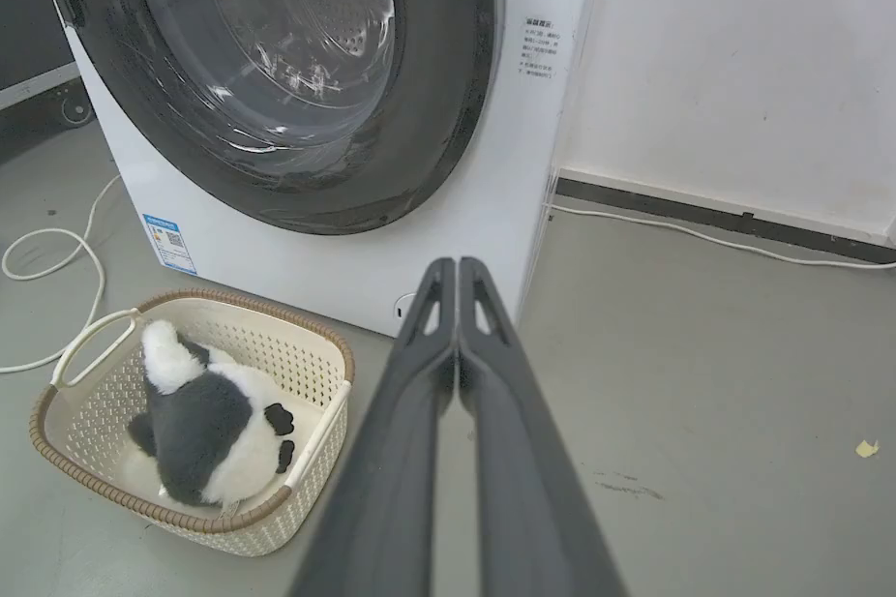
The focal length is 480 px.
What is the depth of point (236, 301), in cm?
59.7
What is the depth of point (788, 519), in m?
0.564
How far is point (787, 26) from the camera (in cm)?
77.1
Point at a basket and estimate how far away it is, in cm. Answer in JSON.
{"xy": [269, 337], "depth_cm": 60.9}
